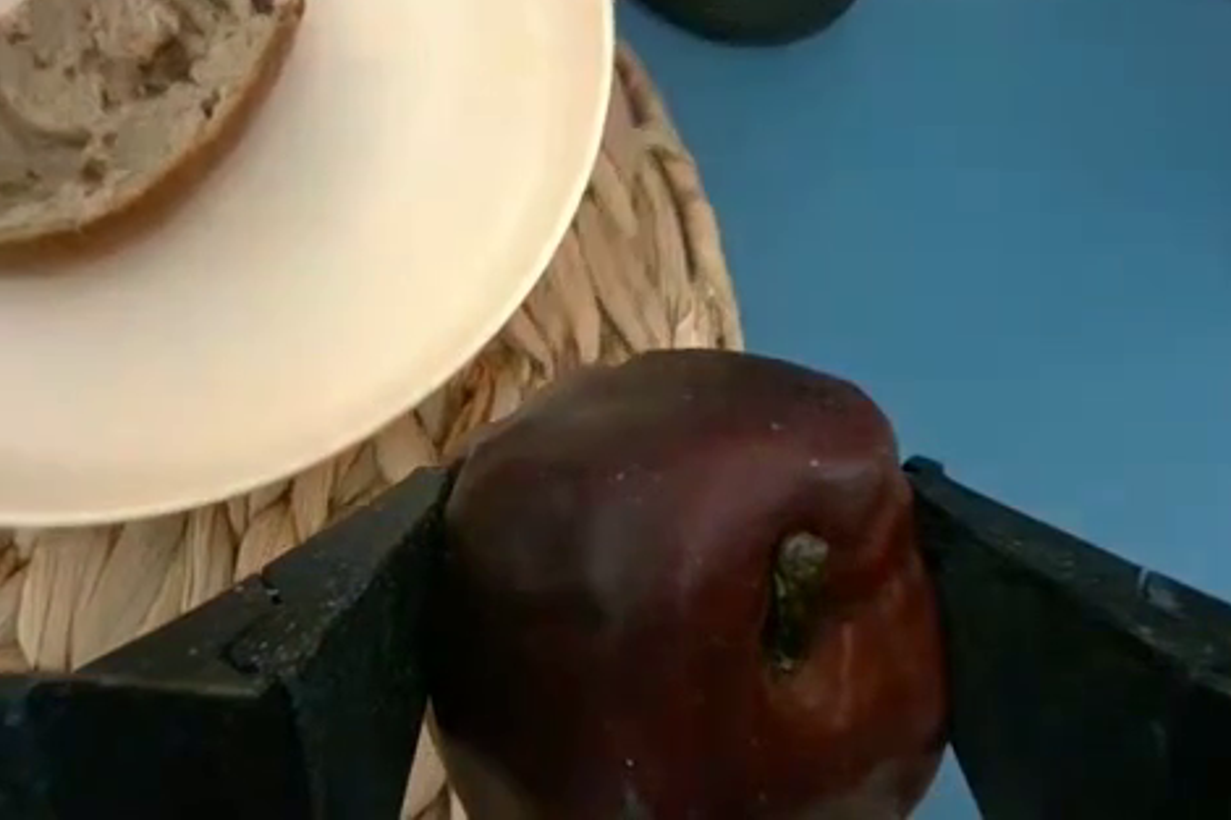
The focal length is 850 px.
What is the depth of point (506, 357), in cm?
17.0
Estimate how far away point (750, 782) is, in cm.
7.6
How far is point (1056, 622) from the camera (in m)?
0.071
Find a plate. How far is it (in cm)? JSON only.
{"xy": [103, 389], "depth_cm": 14.4}
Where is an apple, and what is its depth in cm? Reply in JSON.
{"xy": [687, 666], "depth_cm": 7.3}
